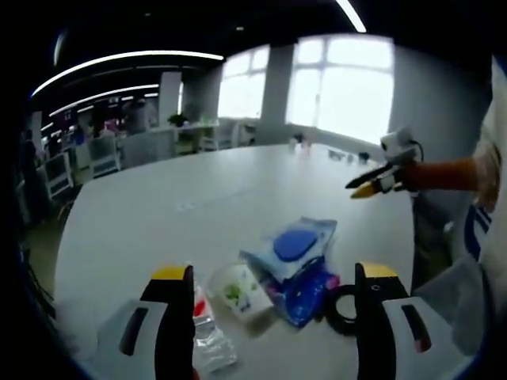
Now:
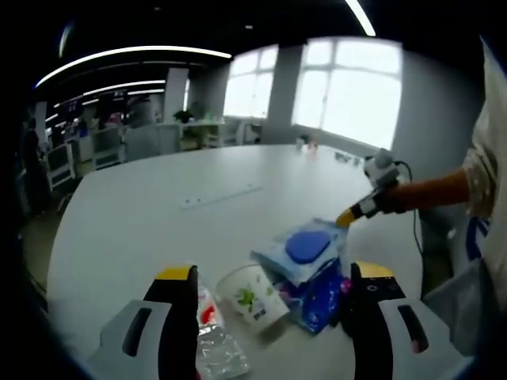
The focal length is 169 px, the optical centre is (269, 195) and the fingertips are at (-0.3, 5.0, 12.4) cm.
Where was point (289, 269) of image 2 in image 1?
[275, 267]
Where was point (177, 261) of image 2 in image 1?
[174, 261]
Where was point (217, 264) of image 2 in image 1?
[209, 262]
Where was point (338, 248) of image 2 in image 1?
[324, 246]
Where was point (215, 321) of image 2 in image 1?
[205, 314]
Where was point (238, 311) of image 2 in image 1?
[226, 305]
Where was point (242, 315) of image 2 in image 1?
[230, 308]
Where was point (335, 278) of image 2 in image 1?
[320, 274]
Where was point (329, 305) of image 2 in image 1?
[313, 300]
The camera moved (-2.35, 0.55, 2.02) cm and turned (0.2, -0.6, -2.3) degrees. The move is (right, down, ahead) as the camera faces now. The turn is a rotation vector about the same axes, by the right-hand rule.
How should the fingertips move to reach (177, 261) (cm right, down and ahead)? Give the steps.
In image 1: (174, 261)
Lens distortion: too large to triangulate
Depth by eye ≈ 25.4 cm
Right of the camera ≈ -16.4 cm
Down from the camera ≈ 11.9 cm
Offset = (right, down, depth) - fingertips = (-16.4, 11.9, 25.4) - (-0.3, 5.0, 12.4) = (-16.1, 6.9, 13.0) cm
Is that point where the fingertips would close? no
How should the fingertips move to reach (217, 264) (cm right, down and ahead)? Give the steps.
In image 1: (209, 262)
Lens distortion: small
Without the rotation = (209, 262) rotated by (-0.2, 0.6, 2.3) degrees = (208, 260)
Shift in x = 208 - 217 = -9 px, too small to triangulate
Depth by eye ≈ 27.2 cm
Right of the camera ≈ -9.2 cm
Down from the camera ≈ 12.2 cm
Offset = (right, down, depth) - fingertips = (-9.2, 12.2, 27.2) - (-0.3, 5.0, 12.4) = (-8.9, 7.2, 14.8) cm
Is that point where the fingertips would close? no
